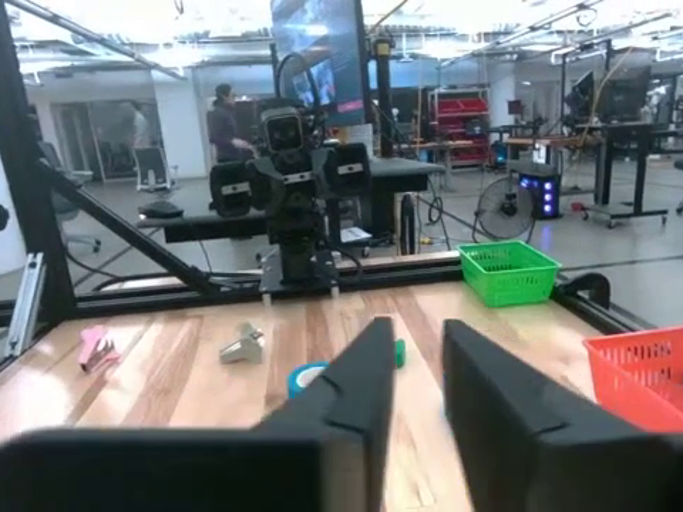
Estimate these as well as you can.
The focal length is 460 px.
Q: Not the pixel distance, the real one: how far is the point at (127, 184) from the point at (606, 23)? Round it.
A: About 18 ft.
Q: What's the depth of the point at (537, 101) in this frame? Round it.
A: About 17 ft.
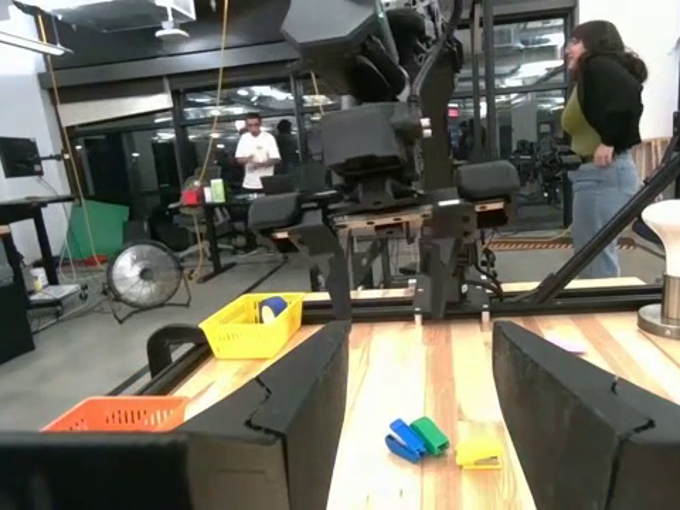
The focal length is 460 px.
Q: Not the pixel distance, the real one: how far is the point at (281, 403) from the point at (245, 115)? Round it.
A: About 17 ft.
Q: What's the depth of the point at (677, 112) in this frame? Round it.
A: About 2 ft.
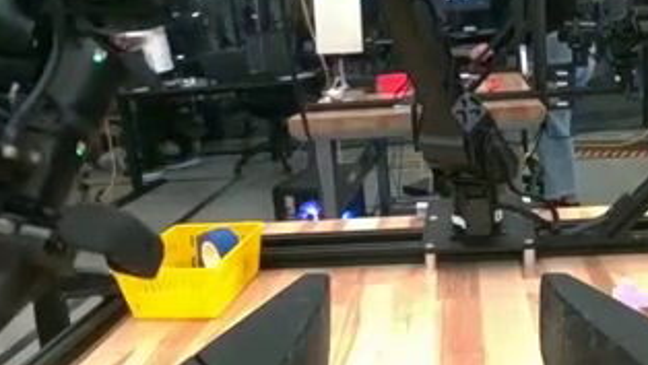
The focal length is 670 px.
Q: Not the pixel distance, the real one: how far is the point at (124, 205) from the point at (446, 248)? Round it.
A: About 13 ft.
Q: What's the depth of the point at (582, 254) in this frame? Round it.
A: About 2 ft.
